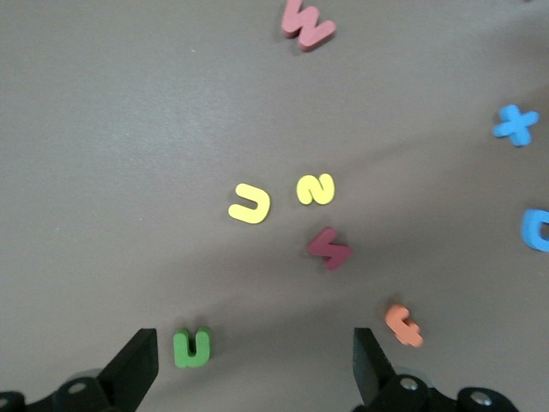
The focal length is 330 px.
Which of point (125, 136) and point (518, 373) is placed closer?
point (125, 136)

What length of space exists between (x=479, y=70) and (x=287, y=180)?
15.6 cm

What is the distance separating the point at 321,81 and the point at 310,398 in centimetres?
22.3

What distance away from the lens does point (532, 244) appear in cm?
24.0

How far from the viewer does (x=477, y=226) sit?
0.240 m

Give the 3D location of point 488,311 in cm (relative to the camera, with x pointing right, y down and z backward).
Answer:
(15.8, 7.6, -24.6)

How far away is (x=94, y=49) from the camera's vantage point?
0.208 meters

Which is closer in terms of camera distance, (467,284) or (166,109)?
(166,109)

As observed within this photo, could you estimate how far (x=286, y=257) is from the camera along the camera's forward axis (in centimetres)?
22.9

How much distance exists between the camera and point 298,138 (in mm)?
224

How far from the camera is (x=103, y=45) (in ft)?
0.685

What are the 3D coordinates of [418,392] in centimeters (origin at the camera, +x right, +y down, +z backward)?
(4.3, 5.5, -9.9)

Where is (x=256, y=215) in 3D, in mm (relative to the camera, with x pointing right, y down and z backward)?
(-13, 4, -218)

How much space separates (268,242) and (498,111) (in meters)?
0.189

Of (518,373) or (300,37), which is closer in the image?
(300,37)

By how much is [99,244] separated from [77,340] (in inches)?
2.62

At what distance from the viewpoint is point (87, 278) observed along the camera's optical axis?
0.714 ft

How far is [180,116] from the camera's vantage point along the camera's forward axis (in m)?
0.216

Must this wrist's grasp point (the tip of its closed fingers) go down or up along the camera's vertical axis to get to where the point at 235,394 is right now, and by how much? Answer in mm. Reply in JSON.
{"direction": "down", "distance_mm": 68}

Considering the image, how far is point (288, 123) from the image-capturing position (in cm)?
22.3

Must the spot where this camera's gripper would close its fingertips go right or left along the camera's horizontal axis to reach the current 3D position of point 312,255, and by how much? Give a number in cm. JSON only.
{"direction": "right", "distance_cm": 3.5}

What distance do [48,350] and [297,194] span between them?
19.5 centimetres

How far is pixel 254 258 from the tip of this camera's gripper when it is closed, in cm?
6.9

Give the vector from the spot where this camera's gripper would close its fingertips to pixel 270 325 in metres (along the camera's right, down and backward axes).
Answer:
(0.006, 0.019, -0.067)

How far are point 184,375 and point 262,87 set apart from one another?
203 mm
